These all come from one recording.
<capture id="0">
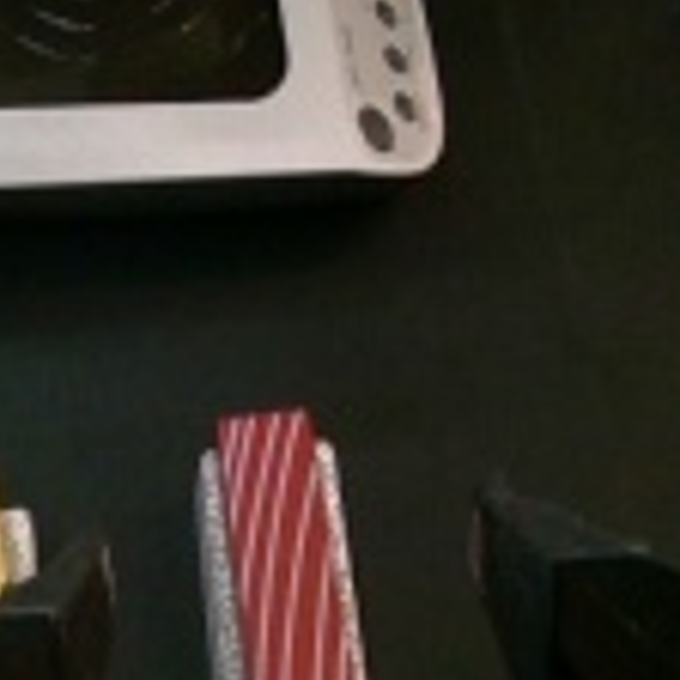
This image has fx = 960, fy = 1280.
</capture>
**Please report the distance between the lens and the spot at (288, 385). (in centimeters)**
Approximately 27.9 cm

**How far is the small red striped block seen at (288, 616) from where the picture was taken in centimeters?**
Approximately 22.5 cm

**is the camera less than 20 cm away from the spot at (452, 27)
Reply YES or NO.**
NO

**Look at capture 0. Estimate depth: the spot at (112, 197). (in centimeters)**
Approximately 27.0 cm

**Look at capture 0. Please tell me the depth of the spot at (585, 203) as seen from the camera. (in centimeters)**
Approximately 33.2 cm

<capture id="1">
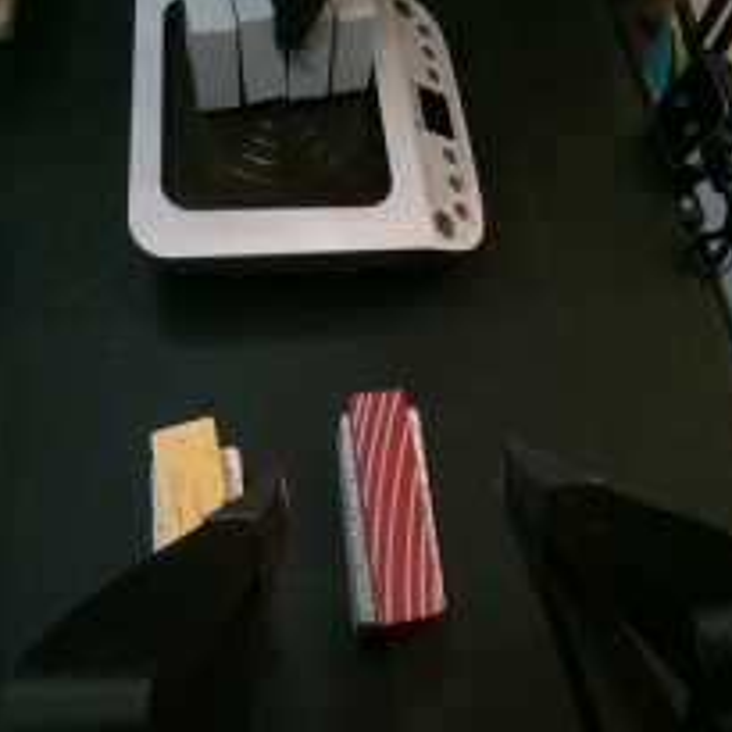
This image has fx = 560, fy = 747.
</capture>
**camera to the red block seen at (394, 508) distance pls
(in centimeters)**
Approximately 22.5 cm

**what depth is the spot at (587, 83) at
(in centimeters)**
Approximately 37.9 cm

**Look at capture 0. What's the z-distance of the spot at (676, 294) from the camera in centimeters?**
Approximately 32.6 cm

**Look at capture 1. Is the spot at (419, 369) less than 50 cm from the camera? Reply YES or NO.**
YES

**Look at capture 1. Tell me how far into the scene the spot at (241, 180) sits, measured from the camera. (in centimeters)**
Approximately 27.7 cm

